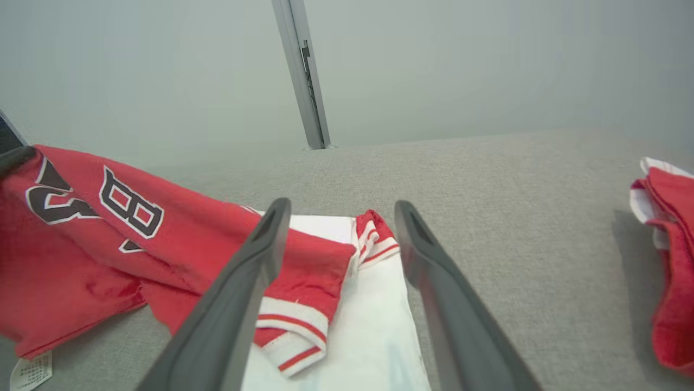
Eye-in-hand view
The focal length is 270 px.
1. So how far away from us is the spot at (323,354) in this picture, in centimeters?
15.4cm
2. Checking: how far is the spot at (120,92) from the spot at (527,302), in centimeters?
97.7cm
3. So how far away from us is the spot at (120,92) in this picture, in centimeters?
70.9cm
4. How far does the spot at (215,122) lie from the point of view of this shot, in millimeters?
723mm
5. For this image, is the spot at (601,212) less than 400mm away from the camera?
yes
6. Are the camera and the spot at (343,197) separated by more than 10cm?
yes
